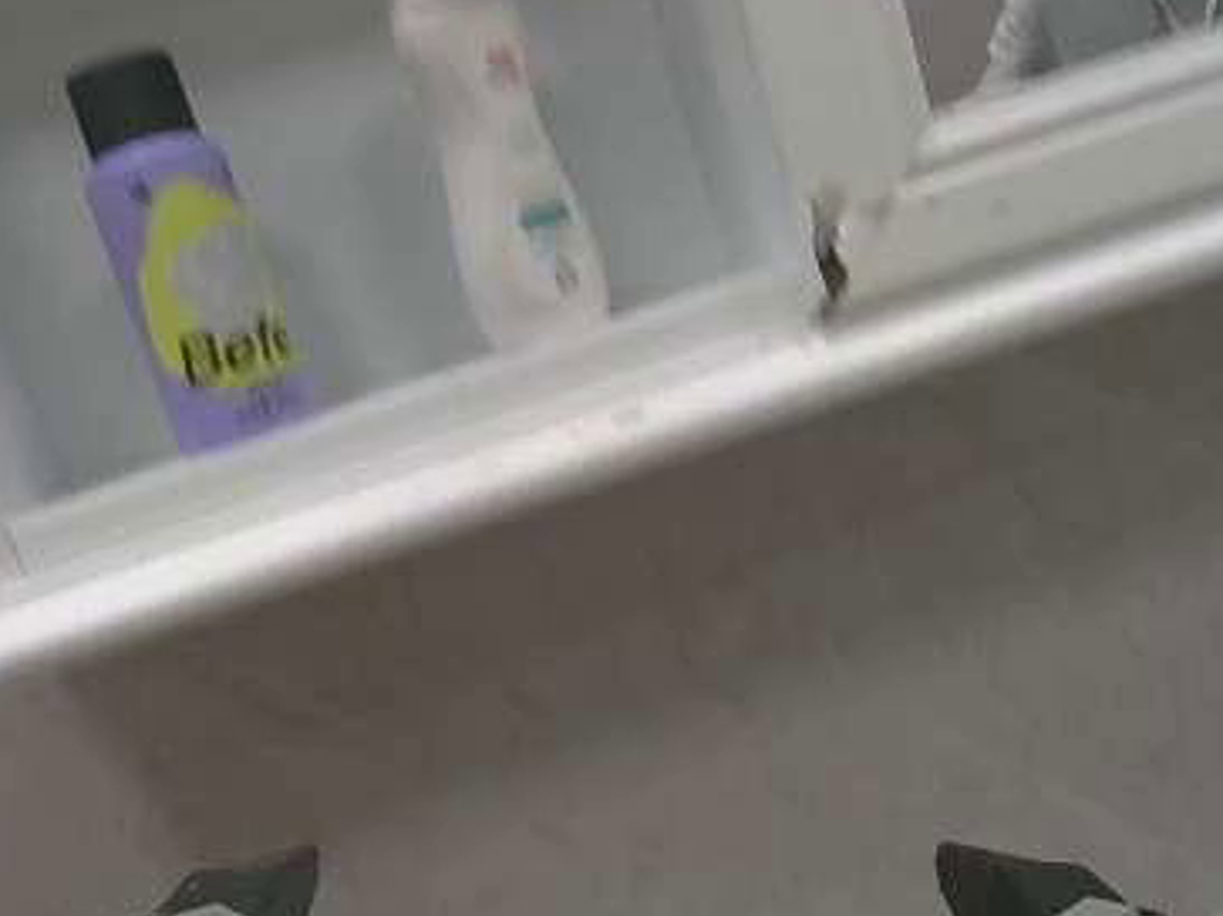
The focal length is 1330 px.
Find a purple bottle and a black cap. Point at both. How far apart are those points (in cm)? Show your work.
Purple bottle: at (200, 294), depth ≈ 34.8 cm
Black cap: at (126, 95), depth ≈ 33.4 cm
Offset across the image ≈ 5.0 cm
Depth offset = 34.8 − 33.4 = 1.4 cm
Distance = √(offset across the image² + depth offset²) = √(5.0² + 1.4²) = 5.2 cm
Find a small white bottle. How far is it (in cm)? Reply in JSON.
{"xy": [523, 237], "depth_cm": 36.3}
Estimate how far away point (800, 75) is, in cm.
33.8
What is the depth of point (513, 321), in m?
0.368
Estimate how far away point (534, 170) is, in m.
0.360
